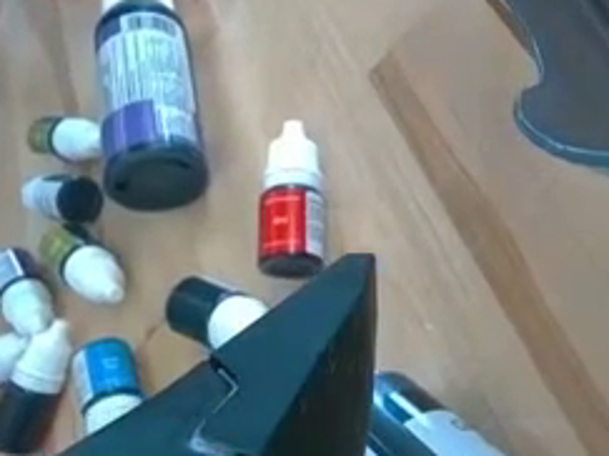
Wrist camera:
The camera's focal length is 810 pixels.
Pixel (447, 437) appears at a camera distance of 0.168m.
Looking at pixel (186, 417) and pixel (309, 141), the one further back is pixel (309, 141).
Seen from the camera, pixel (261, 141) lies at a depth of 0.285m.
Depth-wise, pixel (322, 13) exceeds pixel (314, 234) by 0.043m.
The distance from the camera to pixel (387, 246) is 0.229m.
